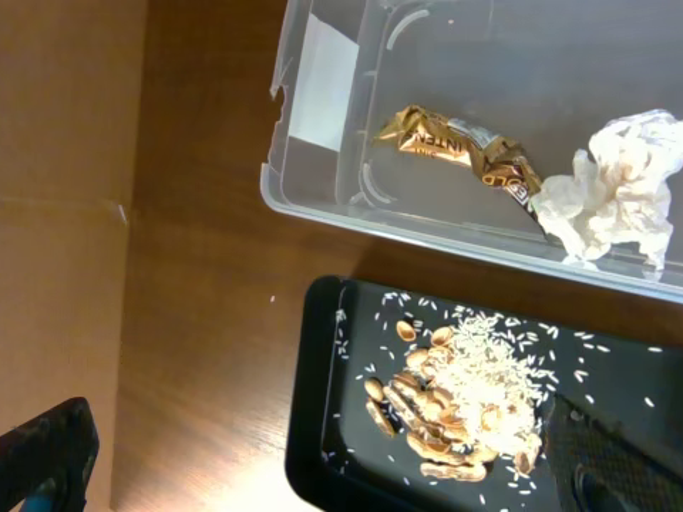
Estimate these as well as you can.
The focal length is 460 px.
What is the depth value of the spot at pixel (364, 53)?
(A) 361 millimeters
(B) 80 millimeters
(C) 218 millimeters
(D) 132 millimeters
(A)
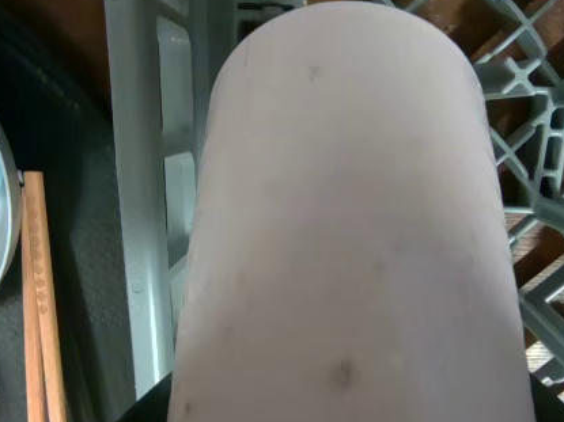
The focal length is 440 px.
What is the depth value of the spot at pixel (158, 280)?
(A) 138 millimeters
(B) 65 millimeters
(A)
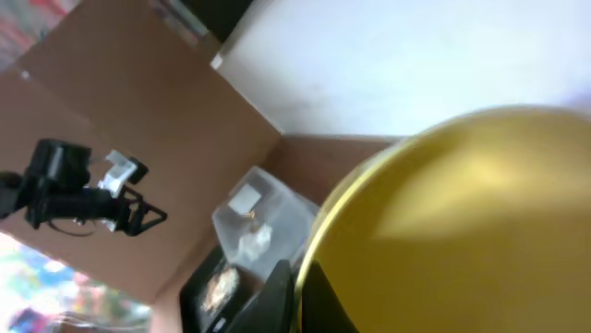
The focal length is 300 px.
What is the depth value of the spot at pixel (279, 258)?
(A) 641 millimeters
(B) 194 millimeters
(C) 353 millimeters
(A)
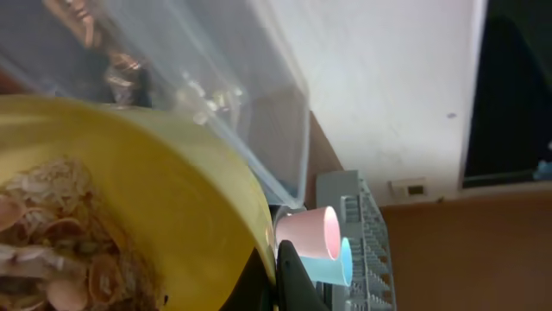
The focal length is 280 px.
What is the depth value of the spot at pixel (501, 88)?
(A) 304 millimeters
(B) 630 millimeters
(B)
